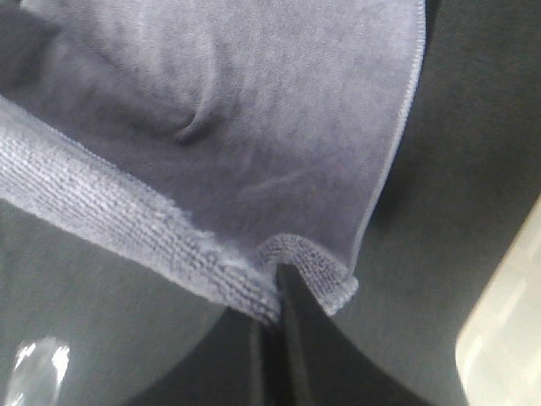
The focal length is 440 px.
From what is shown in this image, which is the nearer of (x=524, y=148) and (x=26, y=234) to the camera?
(x=524, y=148)

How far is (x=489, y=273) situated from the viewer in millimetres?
308

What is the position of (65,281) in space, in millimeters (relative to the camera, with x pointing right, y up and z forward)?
(-168, -64, 363)

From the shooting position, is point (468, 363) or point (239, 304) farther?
point (468, 363)

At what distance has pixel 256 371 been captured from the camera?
0.07 metres

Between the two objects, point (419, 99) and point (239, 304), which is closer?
point (239, 304)

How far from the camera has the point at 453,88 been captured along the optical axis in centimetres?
30.2

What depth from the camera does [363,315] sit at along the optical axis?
0.32 m

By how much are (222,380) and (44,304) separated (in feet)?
1.16

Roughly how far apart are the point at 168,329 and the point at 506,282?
249 millimetres

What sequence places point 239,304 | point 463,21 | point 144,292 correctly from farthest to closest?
point 144,292 → point 463,21 → point 239,304

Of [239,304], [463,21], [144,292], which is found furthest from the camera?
[144,292]

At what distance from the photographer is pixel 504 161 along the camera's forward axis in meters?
0.30

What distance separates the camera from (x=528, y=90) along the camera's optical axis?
0.967 feet

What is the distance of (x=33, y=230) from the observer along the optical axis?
0.36 m

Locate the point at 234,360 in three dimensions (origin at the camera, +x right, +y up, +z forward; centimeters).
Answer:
(-0.6, -2.6, 7.4)

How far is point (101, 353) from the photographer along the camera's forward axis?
36.1 cm

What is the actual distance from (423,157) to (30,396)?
1.214ft

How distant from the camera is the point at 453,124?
0.30 metres

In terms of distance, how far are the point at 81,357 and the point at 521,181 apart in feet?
1.18

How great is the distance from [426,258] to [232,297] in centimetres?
24.7

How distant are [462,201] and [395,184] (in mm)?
47

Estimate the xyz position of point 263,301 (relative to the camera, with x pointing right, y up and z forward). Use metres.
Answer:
(-0.002, -0.022, 0.098)
